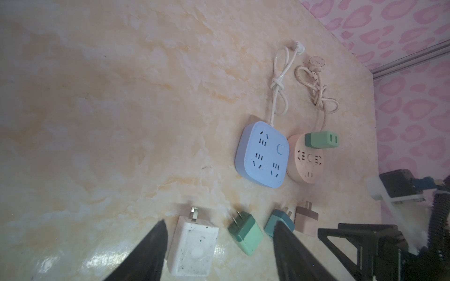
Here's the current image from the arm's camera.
1. Which way should the pink round power strip slide to get farther from the centre of the photo, left or right? Format: JSON
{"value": "right"}
2. If the camera rolled a full turn around its lens axis, which side of the image would the dark green block plug be on, left or right? Format: JSON
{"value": "right"}
3. Would the horizontal pixel coordinate of the centre be larger than that of the dark green block plug? Format: JSON
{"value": "no"}
4. One statement says the pink round power strip is right of the image centre; another says it is left. Which should be accepted, the second or the first? Format: JSON
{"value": "the first"}
